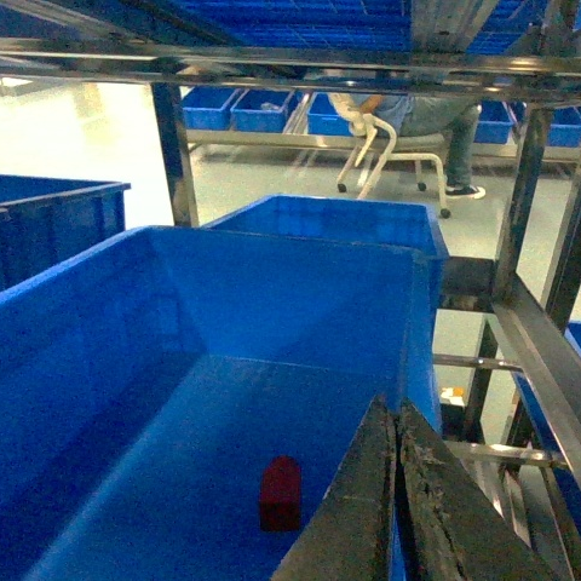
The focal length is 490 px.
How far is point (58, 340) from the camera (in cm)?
41.4
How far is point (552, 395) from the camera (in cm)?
62.9
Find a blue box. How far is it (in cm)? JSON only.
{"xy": [59, 217], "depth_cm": 81.9}
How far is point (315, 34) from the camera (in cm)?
52.6
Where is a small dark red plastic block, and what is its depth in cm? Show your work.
Location: (280, 490)
Opposite edges: (280, 456), (280, 530)
Apparent size = 530 - 456 = 74 px
Real size ≈ 5.5 cm
Depth = focal length * real size / apparent size = 490 * 5.5 / 74 = 36.4 cm
